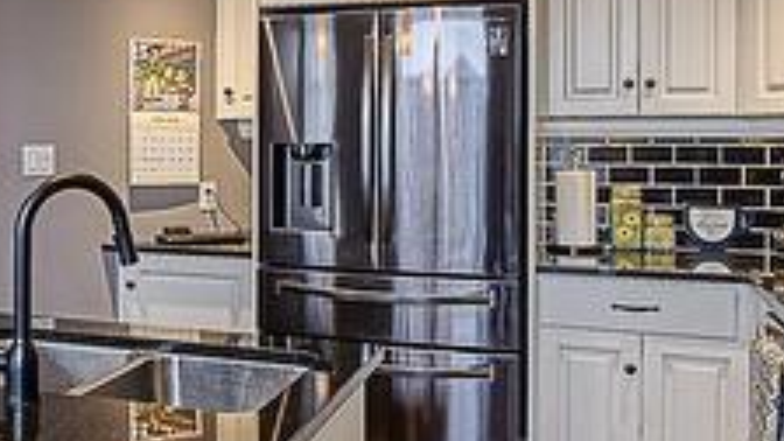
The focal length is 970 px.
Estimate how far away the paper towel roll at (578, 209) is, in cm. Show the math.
Edges: (576, 168), (575, 249)
Actual size ≈ 30.1 cm
Size in the image = sqrt((576 - 575)^2 + (249 - 168)^2) = 81 px
Distance = focal length * actual size / size in the image = 970 * 30.1 / 81 = 360.5 cm
